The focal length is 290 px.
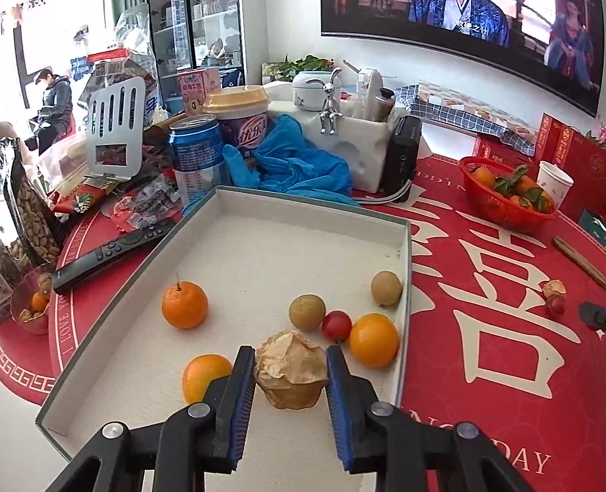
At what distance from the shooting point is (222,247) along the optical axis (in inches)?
11.00

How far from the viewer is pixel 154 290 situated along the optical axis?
0.230 metres

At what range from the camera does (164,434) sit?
5.8 cm

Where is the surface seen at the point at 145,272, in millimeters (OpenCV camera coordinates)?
(-131, 19, 215)

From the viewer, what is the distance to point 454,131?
4.535ft

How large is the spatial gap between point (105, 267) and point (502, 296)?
1.373 ft

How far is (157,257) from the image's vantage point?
22.9cm

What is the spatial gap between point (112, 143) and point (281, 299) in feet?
1.031

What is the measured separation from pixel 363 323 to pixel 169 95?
8.584 ft

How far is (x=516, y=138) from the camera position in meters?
1.199

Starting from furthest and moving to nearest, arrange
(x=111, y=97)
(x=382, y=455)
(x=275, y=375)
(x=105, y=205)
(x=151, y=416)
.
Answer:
(x=105, y=205) → (x=111, y=97) → (x=151, y=416) → (x=275, y=375) → (x=382, y=455)

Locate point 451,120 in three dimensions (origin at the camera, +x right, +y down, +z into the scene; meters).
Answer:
(0.798, -0.698, 1.318)

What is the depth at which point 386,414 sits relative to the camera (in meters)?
0.070

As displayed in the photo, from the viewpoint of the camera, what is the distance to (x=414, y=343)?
20.2cm

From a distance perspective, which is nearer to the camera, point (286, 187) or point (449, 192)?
point (286, 187)

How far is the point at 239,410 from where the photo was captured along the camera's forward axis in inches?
2.98

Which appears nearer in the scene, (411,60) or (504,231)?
(504,231)

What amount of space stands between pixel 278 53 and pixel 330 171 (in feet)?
6.544

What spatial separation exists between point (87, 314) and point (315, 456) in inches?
9.41

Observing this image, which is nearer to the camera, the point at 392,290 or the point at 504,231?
the point at 392,290

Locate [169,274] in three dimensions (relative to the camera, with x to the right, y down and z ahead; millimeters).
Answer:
(-123, 24, 247)

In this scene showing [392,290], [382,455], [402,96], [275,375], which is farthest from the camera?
[402,96]

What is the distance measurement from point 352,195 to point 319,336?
220mm
